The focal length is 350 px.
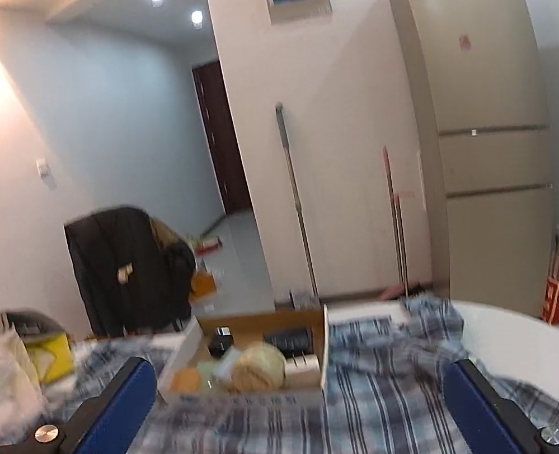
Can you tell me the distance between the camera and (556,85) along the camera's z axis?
115.8 cm

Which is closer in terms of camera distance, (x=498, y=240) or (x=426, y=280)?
(x=498, y=240)

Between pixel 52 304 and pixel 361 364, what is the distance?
2020mm

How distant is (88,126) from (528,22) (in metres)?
2.81

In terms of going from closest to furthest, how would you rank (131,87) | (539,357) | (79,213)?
1. (539,357)
2. (79,213)
3. (131,87)

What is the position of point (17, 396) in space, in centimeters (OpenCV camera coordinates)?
(-47.0, 27.9, 41.9)

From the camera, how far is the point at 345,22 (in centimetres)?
152.0

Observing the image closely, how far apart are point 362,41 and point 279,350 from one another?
5.264 ft

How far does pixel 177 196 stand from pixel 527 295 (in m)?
3.29

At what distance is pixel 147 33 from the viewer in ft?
10.13

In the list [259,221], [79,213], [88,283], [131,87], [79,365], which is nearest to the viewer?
[79,365]

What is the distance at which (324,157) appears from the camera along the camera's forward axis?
1759mm

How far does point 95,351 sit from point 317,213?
4.710 ft

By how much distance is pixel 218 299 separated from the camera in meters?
2.40

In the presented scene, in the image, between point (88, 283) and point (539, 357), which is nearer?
point (539, 357)

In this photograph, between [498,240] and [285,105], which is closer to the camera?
[498,240]

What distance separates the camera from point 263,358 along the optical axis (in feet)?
1.37

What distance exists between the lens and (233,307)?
7.363ft

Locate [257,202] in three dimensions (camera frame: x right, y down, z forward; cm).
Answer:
(-12.4, -13.8, 189.9)

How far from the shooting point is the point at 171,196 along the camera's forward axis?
11.355 ft

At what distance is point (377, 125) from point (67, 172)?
6.590ft

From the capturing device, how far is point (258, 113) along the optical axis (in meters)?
1.76

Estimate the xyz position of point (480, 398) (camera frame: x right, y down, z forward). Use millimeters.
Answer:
(54, 45, 72)
